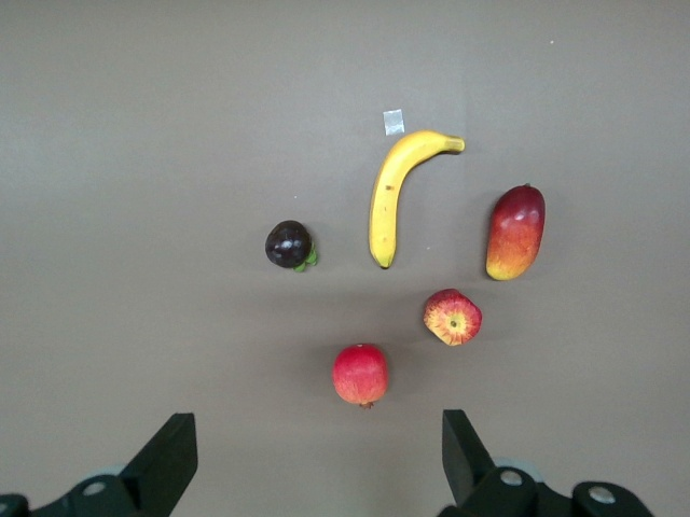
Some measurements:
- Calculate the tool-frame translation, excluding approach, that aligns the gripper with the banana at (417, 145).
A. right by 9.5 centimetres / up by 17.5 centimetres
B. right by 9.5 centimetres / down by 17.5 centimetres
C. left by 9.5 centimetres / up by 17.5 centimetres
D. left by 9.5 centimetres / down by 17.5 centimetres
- A.
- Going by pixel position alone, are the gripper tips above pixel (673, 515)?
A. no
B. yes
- B.
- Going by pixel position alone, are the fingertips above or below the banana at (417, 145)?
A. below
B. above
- A.
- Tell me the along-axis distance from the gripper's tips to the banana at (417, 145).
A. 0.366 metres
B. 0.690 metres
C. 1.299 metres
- A.
